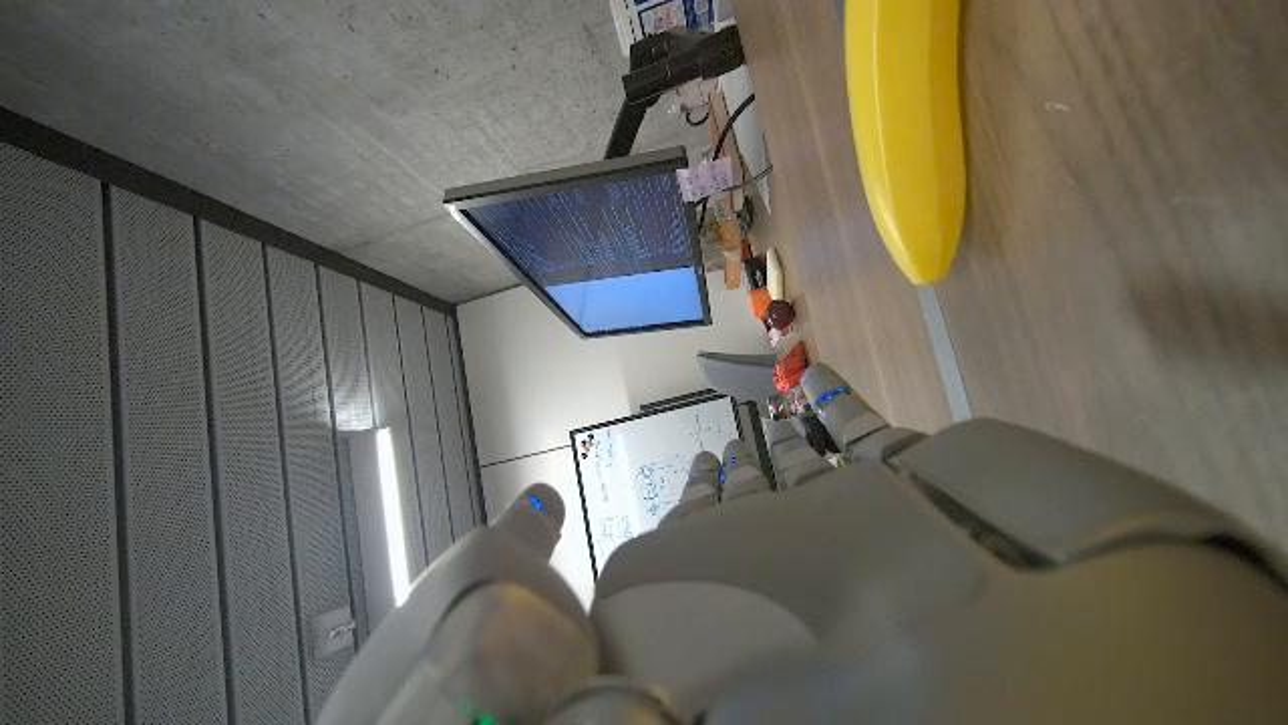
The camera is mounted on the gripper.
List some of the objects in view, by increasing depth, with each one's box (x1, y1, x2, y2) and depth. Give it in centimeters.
yellow banana: [843, 0, 966, 284]; 15.5 cm
black monitor arm: [606, 26, 745, 159]; 60.6 cm
pink sticky note: [676, 157, 735, 201]; 64.7 cm
red object: [773, 342, 809, 393]; 78.1 cm
black computer monitor: [443, 147, 710, 338]; 81.0 cm
dark red round object: [765, 300, 795, 330]; 83.2 cm
white fluorescent light: [376, 429, 411, 606]; 168.3 cm
whiteboard: [570, 397, 741, 578]; 196.4 cm

